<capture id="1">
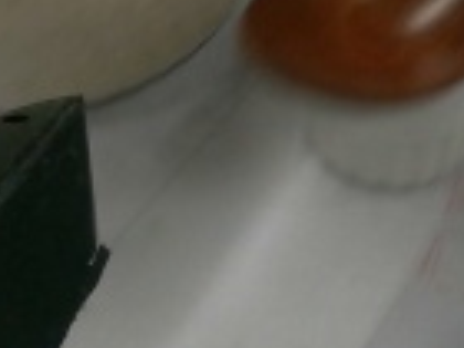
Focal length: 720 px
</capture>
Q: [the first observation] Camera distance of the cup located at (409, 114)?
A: ~8.2 inches.
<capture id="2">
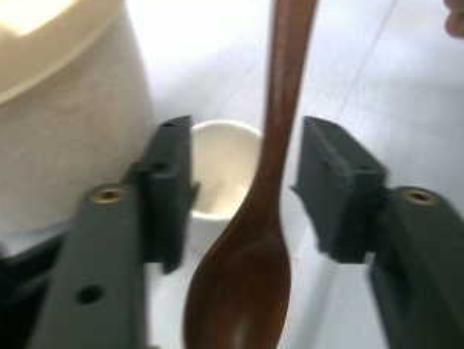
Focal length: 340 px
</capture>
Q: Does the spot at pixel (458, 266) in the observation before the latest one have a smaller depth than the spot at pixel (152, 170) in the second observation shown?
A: No.
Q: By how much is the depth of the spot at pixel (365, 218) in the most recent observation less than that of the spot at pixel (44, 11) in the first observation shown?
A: 5.6 inches.
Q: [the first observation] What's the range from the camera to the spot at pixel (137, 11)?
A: ~9.5 inches.
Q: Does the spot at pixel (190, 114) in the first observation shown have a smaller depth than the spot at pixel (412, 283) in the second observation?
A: No.
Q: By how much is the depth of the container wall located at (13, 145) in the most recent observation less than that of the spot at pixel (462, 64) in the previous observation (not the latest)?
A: 1.6 inches.
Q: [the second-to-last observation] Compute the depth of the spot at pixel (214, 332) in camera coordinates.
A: ~9.0 inches.
